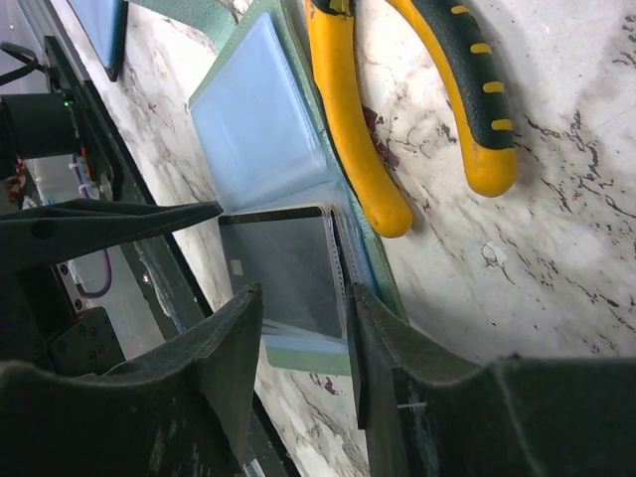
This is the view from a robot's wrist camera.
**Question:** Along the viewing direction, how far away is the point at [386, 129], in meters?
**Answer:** 0.131

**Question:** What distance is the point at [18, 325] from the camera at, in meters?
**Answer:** 0.156

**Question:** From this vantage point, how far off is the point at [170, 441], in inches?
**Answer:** 2.5

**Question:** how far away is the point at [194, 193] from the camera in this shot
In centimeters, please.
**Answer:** 26.0

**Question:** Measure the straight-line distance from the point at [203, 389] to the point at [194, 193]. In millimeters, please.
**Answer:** 203

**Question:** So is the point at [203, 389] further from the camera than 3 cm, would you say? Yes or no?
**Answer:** Yes

